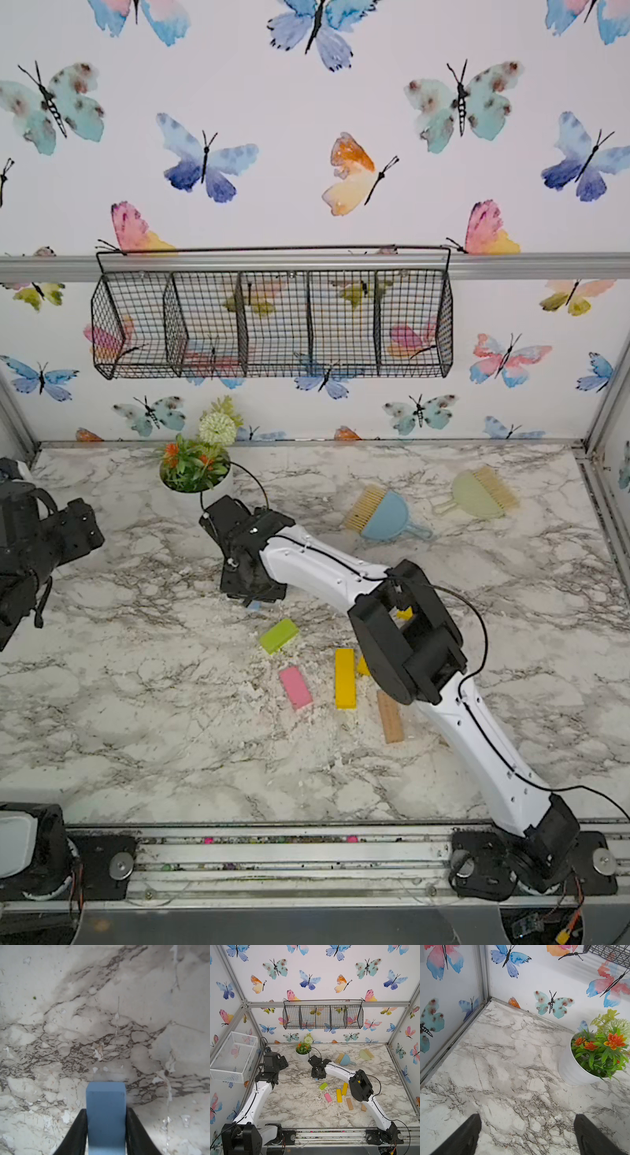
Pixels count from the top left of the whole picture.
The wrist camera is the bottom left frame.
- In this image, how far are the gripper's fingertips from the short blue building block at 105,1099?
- 0.022 metres
